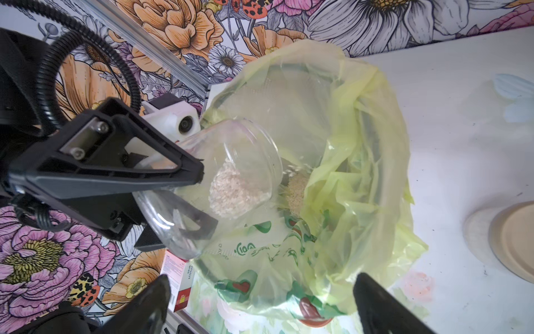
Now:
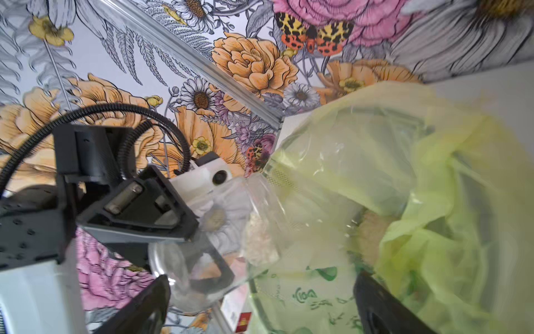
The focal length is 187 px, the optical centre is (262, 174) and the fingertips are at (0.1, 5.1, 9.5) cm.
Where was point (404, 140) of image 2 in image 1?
[323, 95]
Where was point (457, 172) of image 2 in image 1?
[360, 113]
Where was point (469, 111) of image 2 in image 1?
[367, 64]
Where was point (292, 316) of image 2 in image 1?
[235, 266]
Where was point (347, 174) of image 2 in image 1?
[277, 132]
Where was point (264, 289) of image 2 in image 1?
[207, 251]
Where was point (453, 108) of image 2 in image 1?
[357, 62]
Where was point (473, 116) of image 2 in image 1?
[370, 67]
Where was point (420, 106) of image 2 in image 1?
[335, 61]
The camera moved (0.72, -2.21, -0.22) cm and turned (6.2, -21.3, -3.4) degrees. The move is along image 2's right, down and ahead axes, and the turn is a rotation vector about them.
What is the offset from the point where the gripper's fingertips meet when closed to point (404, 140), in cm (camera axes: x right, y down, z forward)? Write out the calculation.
Same point in image 1: (323, 95)
Lens distortion: small, but non-square pixels can throw off triangulation
Depth ~ 15.2 cm
Right of the camera ~ 11.6 cm
Down from the camera ~ -2.6 cm
From the fingertips = (right, down, depth) - fingertips = (11.6, -2.6, 15.2) - (0.1, 5.1, 9.5) = (11.5, -7.7, 5.7) cm
Between the fingers? no
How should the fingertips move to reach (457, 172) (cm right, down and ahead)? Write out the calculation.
Same point in image 1: (360, 113)
Lens distortion: small, but non-square pixels can throw off triangulation
Depth ~ 11.0 cm
Right of the camera = (x - centre x) * depth / focal length = (457 - 262) * 11.0 / 187 = 11.5 cm
Down from the camera = (y - centre y) * depth / focal length = (172 - 174) * 11.0 / 187 = -0.1 cm
From the fingertips = (right, down, depth) - fingertips = (11.5, -0.1, 11.0) - (0.1, 5.1, 9.5) = (11.4, -5.2, 1.5) cm
Between the fingers? no
